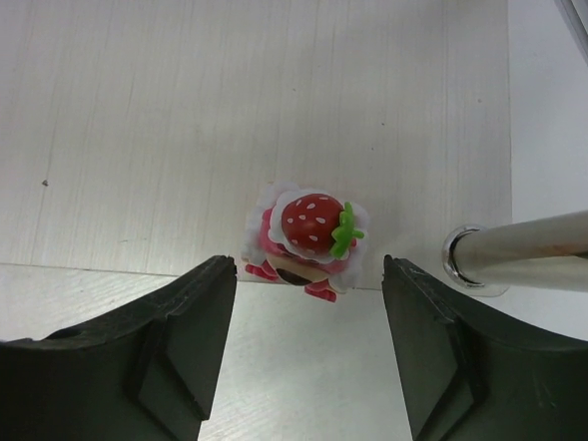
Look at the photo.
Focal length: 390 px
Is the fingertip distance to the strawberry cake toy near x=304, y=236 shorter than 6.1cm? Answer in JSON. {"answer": true}
